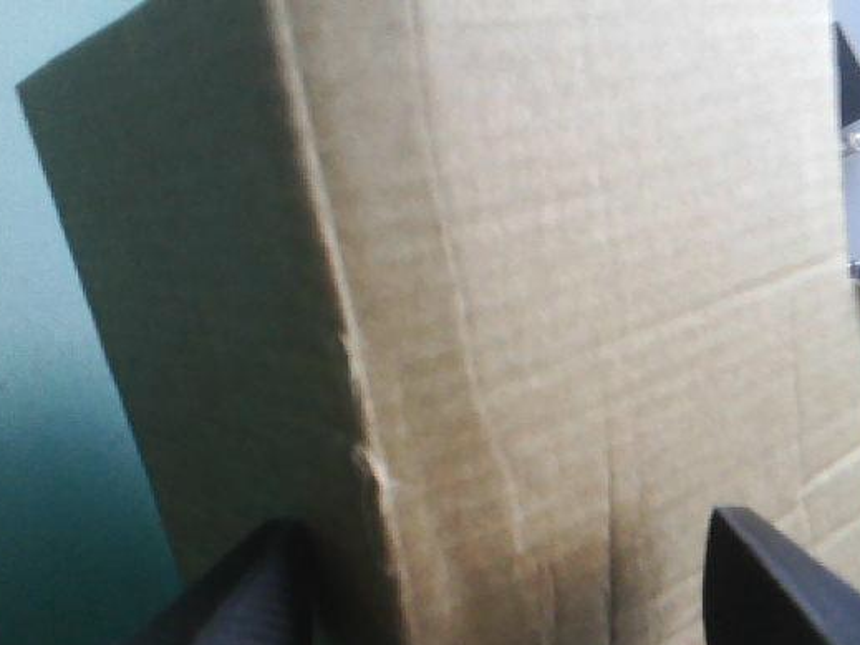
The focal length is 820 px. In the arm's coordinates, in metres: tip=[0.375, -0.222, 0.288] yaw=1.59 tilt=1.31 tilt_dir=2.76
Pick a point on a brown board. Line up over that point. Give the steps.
Brown board: pixel (605, 249)
Where the gripper would land: (509, 572)
Error right in the picture: about -0.015 m (measured in the arm's xy plane; from this camera angle, the point appears right of the landing spot)
Error up in the picture: about 0.038 m
Picture right, in the arm's axes = (cos(yaw), sin(yaw)) = (cos(1.59), sin(1.59)) = (-0.019, 1.000)
Picture up, in the arm's axes = (-sin(yaw), cos(yaw)) = (-1.000, -0.019)
Move = error right * picture right + error up * picture up = -0.015 * (-0.019, 1.000) + 0.038 * (-1.000, -0.019) = (-0.038, -0.016) m
Goal = tip + move = (0.375, -0.222) + (-0.038, -0.016) = (0.337, -0.238) m
Length of the move = sqrt((-0.038)^2 + (-0.016)^2) = 0.041 m
Lined up before the move (within 0.02 m)? 0.041 >= 0.02, so no
